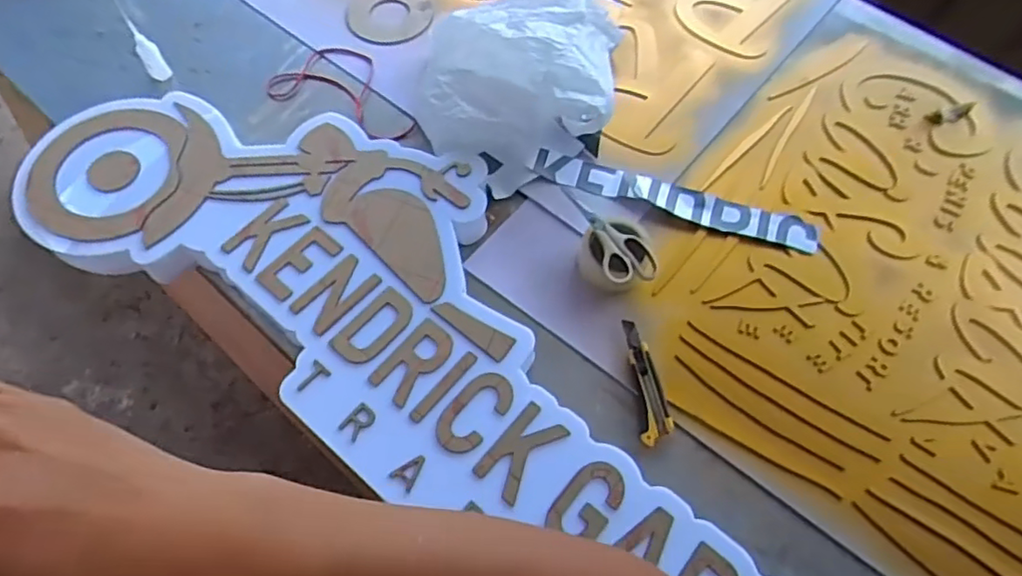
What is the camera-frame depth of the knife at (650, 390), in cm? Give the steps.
Edge pixels: (632, 320), (653, 446)
Physical span across the view ≈ 16.9 cm
Apparent span = sqrt((653 - 632)^2 + (446 - 320)^2) = 128 px
Focal length ≈ 620 px
Distance = focal length * physical span / apparent span = 620 * 16.9 / 128 = 81.9 cm
